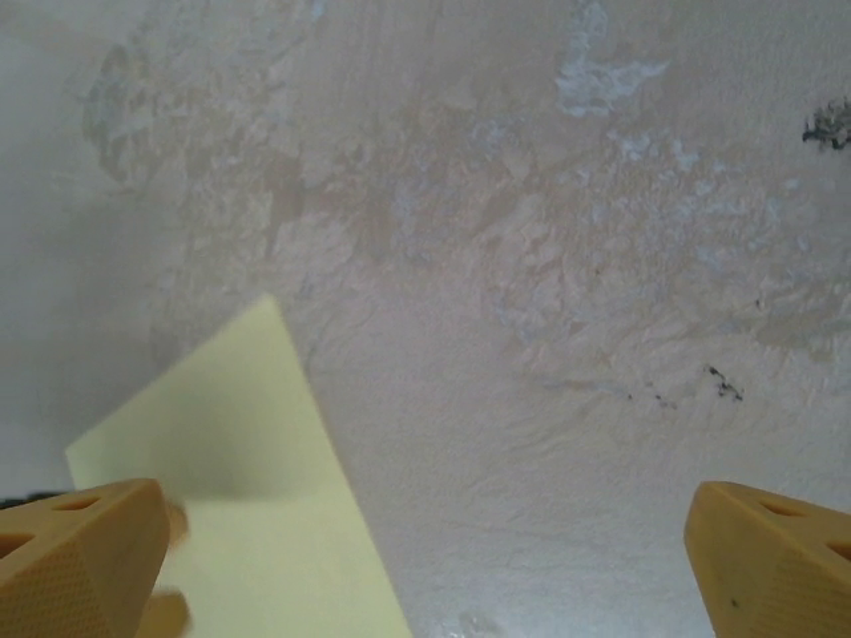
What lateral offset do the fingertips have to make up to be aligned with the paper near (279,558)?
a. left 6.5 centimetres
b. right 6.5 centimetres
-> a.
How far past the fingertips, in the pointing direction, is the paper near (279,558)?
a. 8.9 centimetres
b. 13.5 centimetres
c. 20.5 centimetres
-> a.
